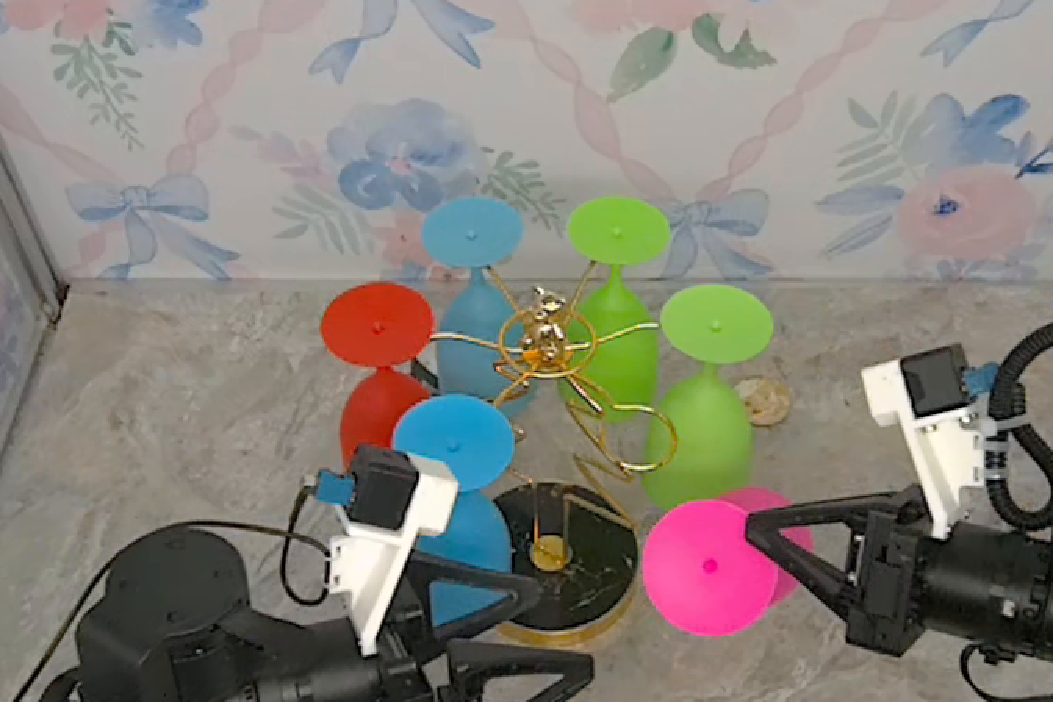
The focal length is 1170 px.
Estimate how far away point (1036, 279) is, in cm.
127.2
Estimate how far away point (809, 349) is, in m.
1.192
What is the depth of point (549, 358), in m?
0.787
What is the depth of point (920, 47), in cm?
106.0
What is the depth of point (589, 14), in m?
1.025
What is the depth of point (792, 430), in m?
1.122
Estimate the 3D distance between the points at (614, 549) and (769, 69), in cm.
46.3
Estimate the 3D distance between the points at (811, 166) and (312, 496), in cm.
78.4
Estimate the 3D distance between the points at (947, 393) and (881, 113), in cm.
62.1
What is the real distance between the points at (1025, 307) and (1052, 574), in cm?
76.0
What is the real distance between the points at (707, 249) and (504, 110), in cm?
27.6
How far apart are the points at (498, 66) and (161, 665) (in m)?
0.746
